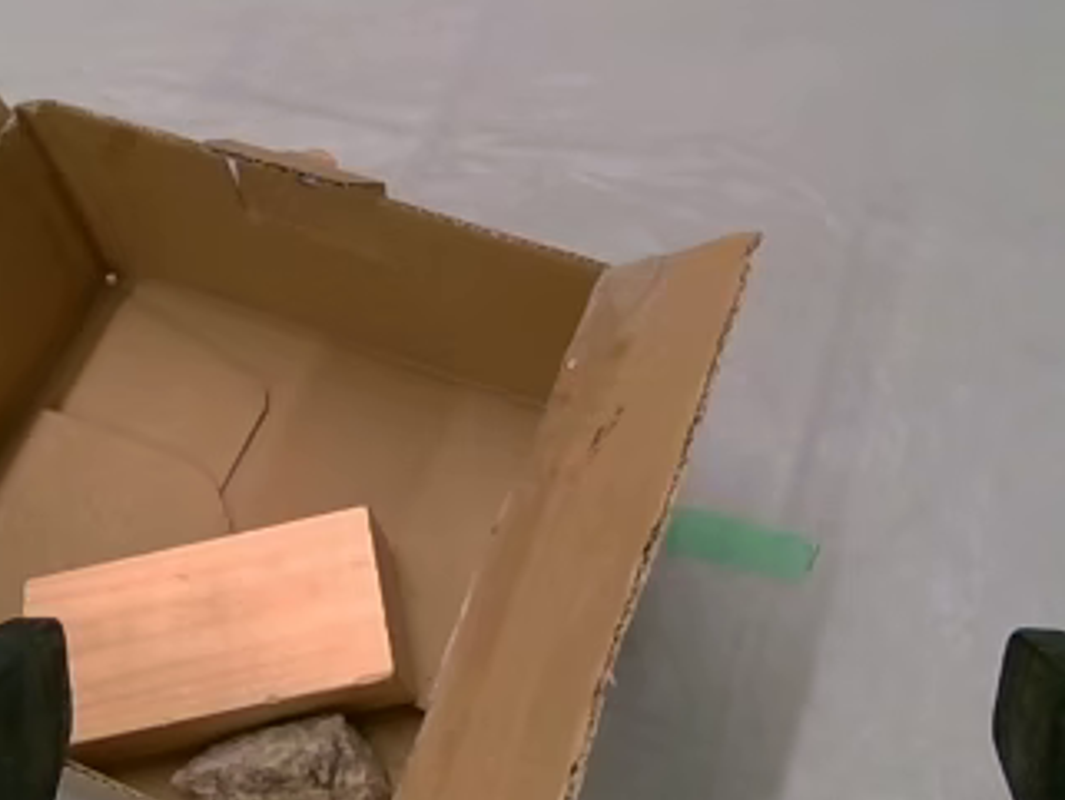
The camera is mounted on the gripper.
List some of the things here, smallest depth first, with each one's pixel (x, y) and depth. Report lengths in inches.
1. wooden block: [204, 642]; 16.6 in
2. green tape piece: [698, 532]; 18.4 in

